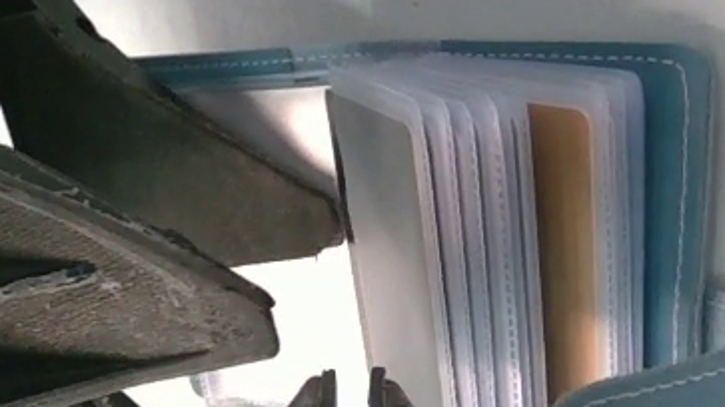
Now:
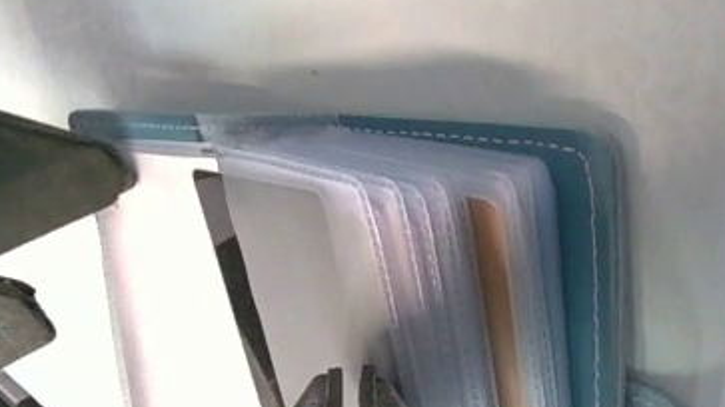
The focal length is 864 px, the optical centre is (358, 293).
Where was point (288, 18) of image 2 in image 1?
out of view
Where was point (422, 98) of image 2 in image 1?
[525, 20]
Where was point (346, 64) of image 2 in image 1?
out of view
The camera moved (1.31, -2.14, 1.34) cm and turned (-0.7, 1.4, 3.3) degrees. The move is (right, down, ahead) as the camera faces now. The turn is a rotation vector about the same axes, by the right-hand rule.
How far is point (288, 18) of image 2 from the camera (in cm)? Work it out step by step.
Same point in image 1: out of view, so can't triangulate
Depth ≈ 16.4 cm
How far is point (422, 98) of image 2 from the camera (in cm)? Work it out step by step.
Same point in image 1: (525, 20)
Lens distortion: small
With the camera's turn undone = (525, 20) rotated by (0.7, -1.4, -3.3) degrees = (488, 1)
Disparity in y = 1 - 98 = -97 px
Pixels from centre = 1 - 293 = -292 px
Depth = (focal length × move down - pixels from centre × move ahead) / disparity = (864 × (-2.14) - (-292) × 1.34) / (-97) = (-1848.96 - (-391.28)) / (-97) = -1457.68 / (-97) = 15.0 cm
